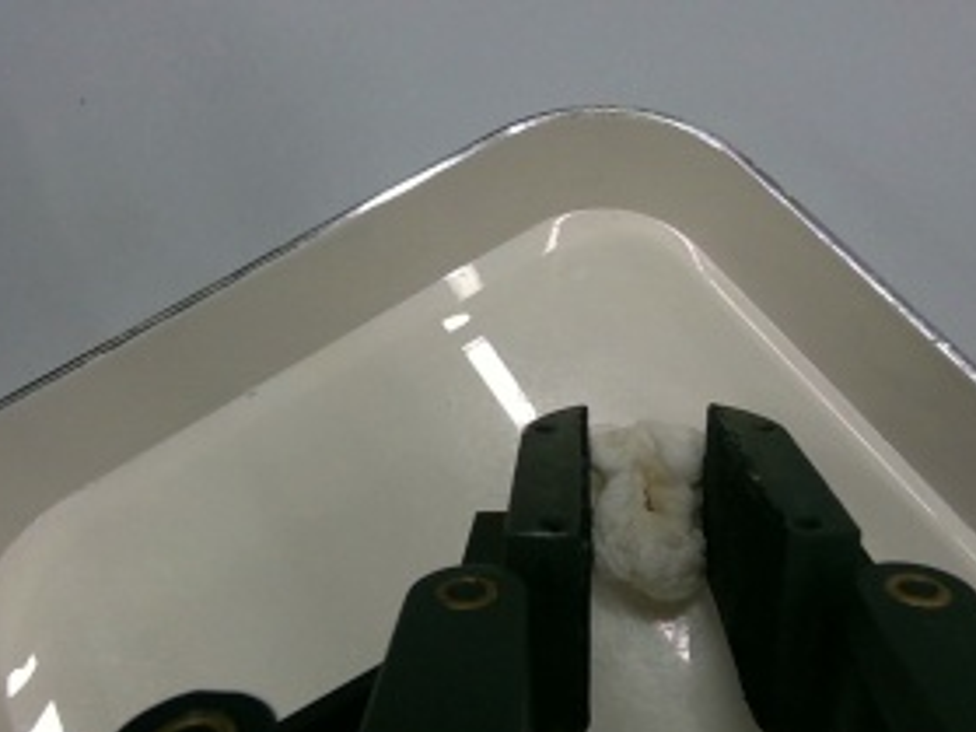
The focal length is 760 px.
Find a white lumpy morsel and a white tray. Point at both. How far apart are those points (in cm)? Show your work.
White lumpy morsel: pixel (648, 453), depth ≈ 8.8 cm
White tray: pixel (159, 534), depth ≈ 11.9 cm
Offset across the image ≈ 7.6 cm
Depth offset = 11.9 − 8.8 = 3.1 cm
Total distance = √(offset across the image² + depth offset²) = √(7.6² + 3.1²) = 8.2 cm
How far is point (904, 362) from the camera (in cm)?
11.0
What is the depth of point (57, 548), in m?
0.119
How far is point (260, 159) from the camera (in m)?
0.157
